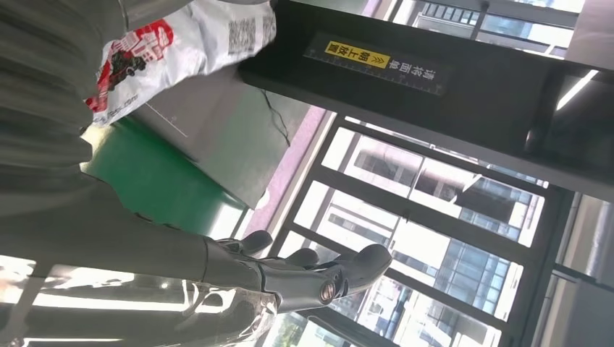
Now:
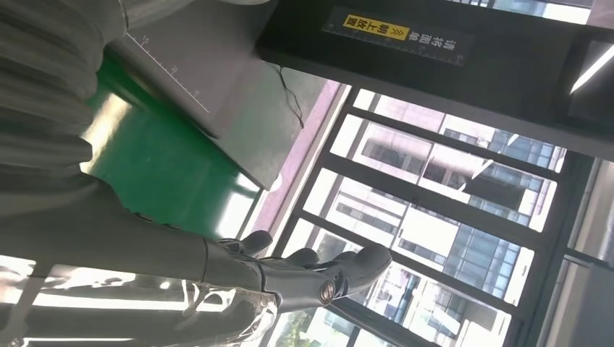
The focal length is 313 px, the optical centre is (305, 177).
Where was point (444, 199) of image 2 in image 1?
[435, 213]
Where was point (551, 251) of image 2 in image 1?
[540, 265]
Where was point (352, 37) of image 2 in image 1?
[333, 64]
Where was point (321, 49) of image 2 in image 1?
[303, 75]
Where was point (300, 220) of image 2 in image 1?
[291, 232]
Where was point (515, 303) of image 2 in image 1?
[506, 318]
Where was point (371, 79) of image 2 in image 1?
[354, 108]
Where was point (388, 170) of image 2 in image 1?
[380, 182]
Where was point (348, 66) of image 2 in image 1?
[331, 93]
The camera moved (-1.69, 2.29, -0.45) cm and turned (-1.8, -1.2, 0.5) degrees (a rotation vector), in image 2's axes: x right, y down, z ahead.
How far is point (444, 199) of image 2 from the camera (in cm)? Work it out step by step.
Same point in image 1: (435, 213)
Lens distortion: small
Without the rotation = (435, 213) rotated by (1.8, 1.2, -0.5) degrees = (443, 202)
Disparity in y = 202 - 199 = 3 px, too small to triangulate
Estimated depth ≈ 278.9 cm
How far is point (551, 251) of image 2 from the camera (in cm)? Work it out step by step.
Same point in image 1: (540, 265)
Lens distortion: small
Without the rotation = (540, 265) rotated by (1.8, 1.2, -0.5) degrees = (549, 254)
Disparity in y = 254 - 251 = 3 px, too small to triangulate
Estimated depth ≈ 242.5 cm
